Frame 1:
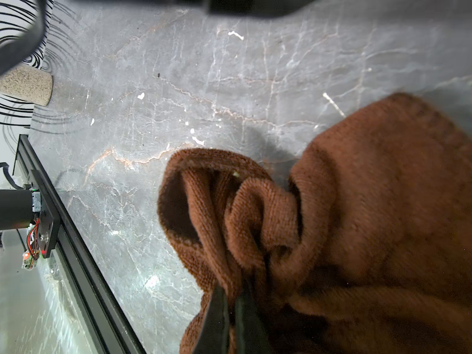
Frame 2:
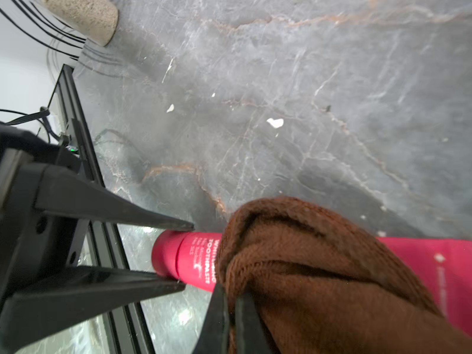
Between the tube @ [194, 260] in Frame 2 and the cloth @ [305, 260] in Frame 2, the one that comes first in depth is the cloth.
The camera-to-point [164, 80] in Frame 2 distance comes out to 8 inches.
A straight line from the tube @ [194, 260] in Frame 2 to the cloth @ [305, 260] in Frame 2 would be 2 inches long.
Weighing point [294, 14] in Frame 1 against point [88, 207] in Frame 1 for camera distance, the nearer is point [294, 14] in Frame 1.
